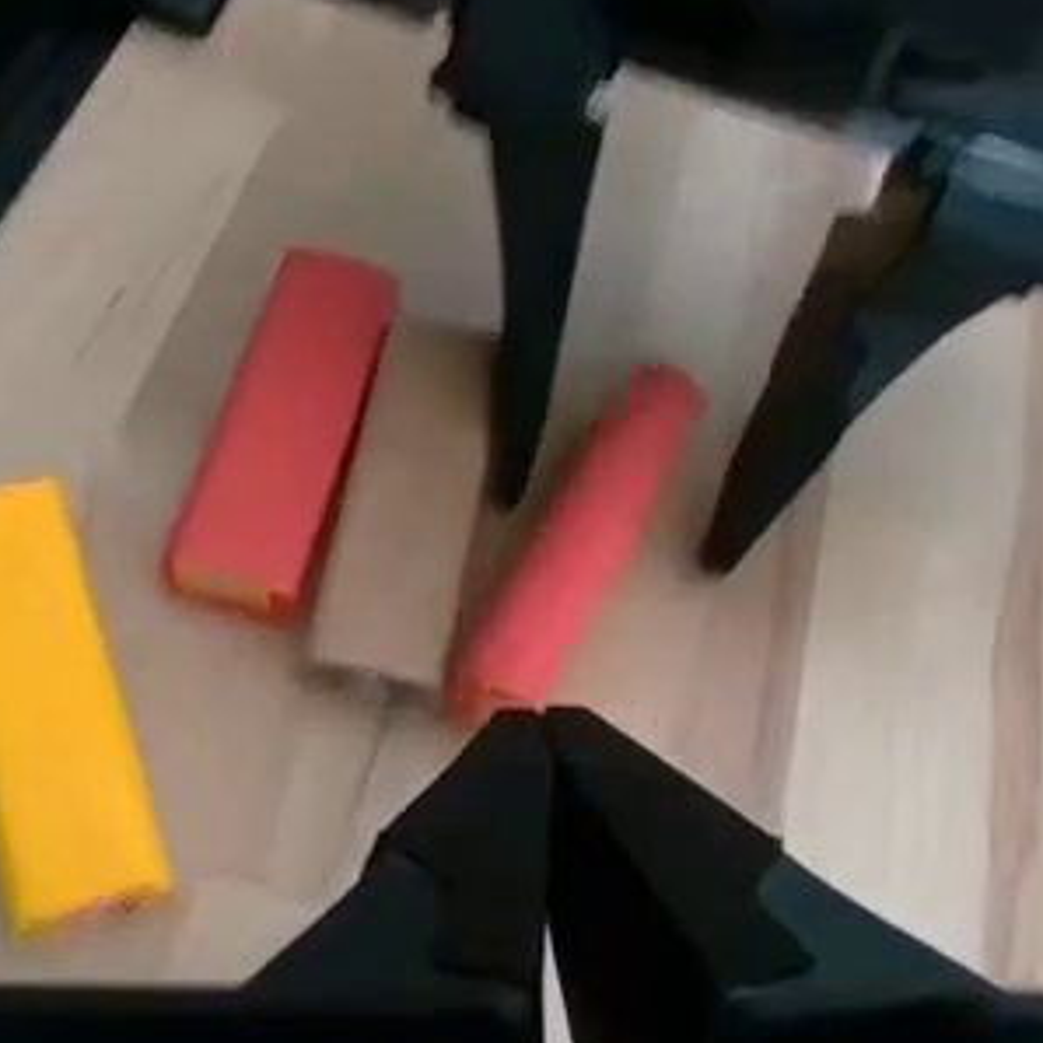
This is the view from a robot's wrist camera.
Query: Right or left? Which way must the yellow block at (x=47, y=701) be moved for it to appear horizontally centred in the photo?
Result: Right
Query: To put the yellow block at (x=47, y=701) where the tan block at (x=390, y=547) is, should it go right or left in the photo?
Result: Right
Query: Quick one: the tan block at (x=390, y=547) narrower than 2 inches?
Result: Yes
